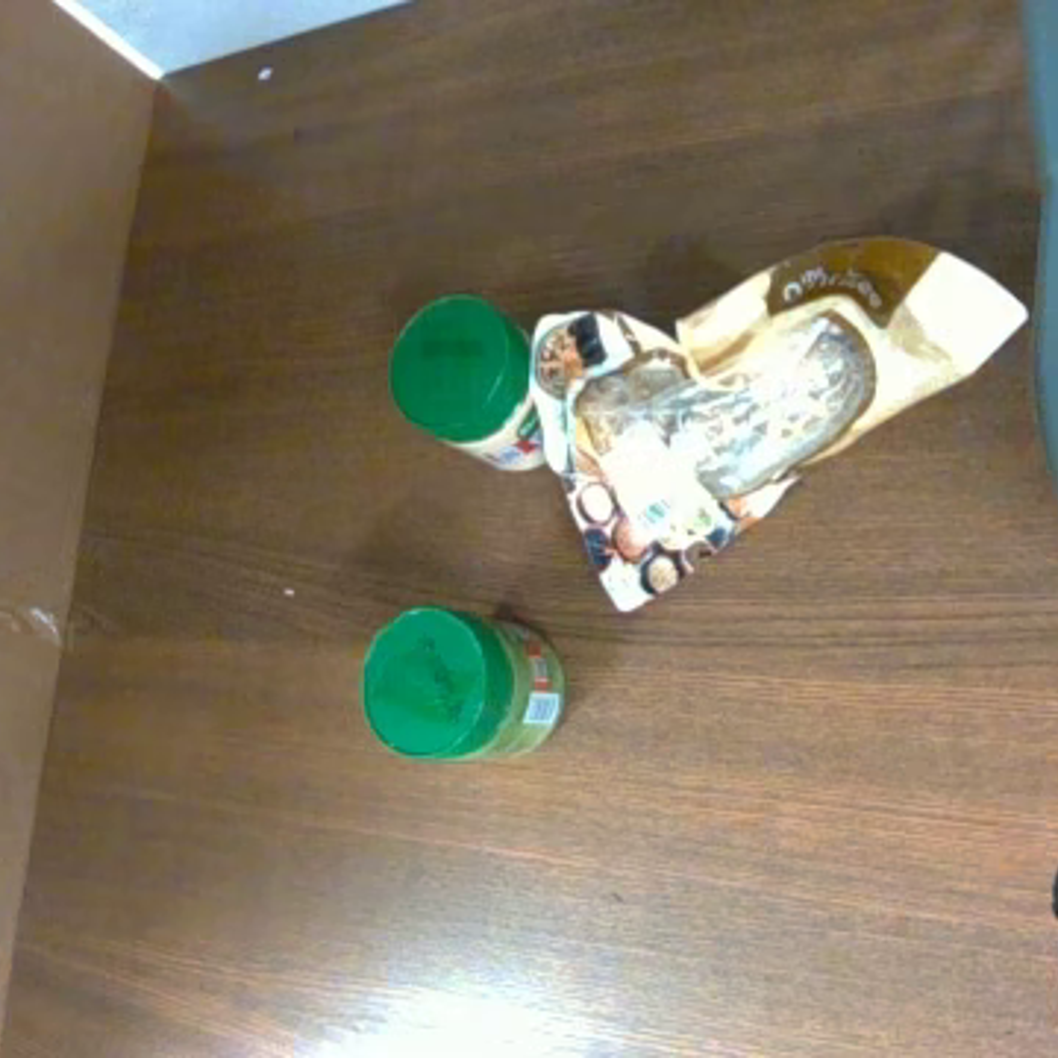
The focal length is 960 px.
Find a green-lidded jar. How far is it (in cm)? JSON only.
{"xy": [462, 686], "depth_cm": 41.0}
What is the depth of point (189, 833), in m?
0.566
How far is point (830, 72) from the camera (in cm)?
48.3
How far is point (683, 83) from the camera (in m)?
0.519
